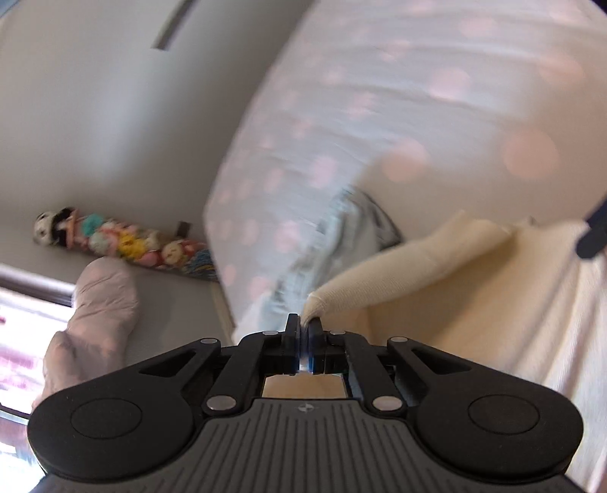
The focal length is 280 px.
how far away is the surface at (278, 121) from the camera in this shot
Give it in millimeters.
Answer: That's 740 mm.
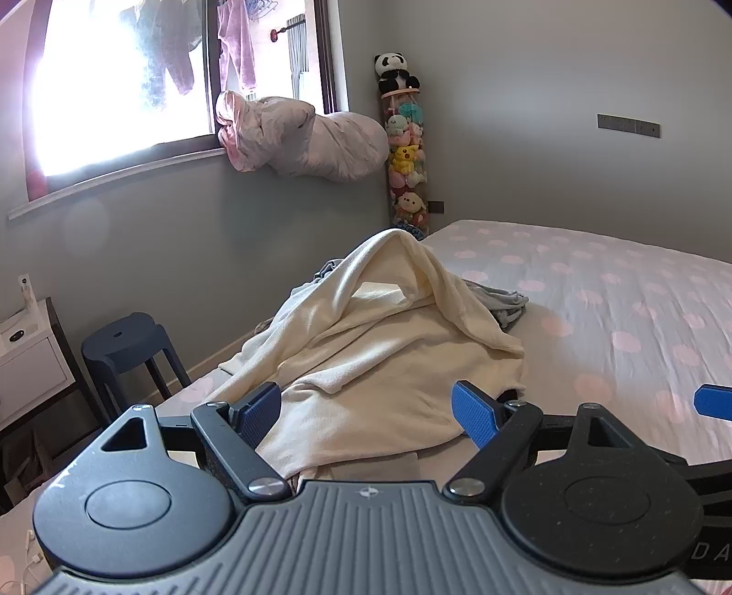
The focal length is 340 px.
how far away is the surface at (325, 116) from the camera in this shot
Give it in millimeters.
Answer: That's 1698 mm.
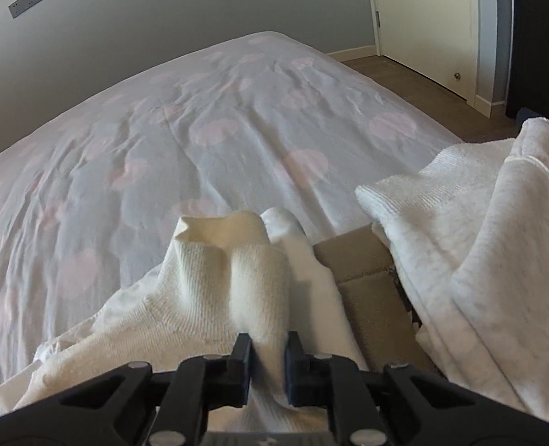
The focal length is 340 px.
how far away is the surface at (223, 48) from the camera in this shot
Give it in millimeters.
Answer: That's 934 mm.
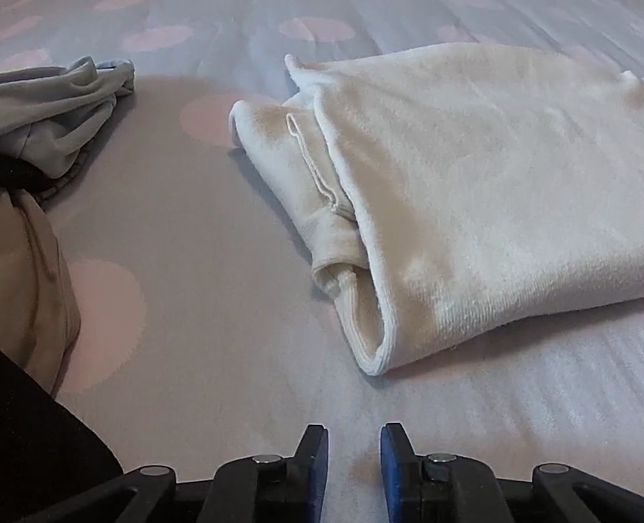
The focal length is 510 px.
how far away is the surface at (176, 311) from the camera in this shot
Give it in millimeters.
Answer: That's 206 mm.
